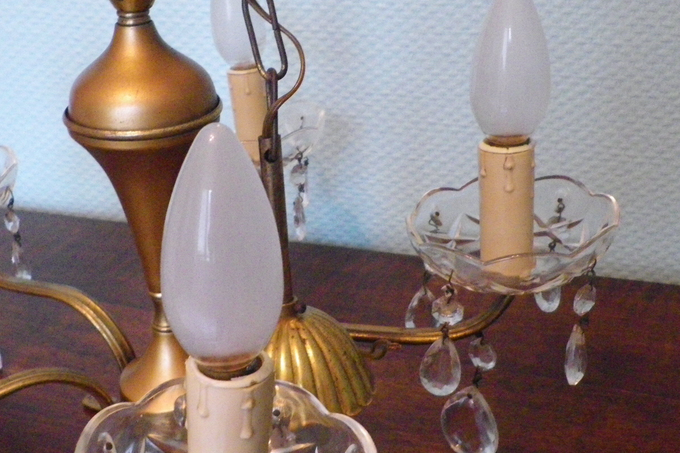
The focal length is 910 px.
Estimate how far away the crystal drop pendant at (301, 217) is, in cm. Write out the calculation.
Opposite edges: (300, 186), (300, 240)
Actual size ≈ 3.7 cm
Size in the image = 240 - 186 = 54 px
Depth = focal length × actual size / size in the image = 910 × 3.7 / 54 = 62.4 cm
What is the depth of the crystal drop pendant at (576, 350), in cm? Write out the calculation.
Opposite edges: (578, 324), (573, 385)
Actual size ≈ 2.9 cm
Size in the image = √((578 - 573)² + (385 - 324)²) = 61 px
Depth = focal length × actual size / size in the image = 910 × 2.9 / 61 = 43.3 cm
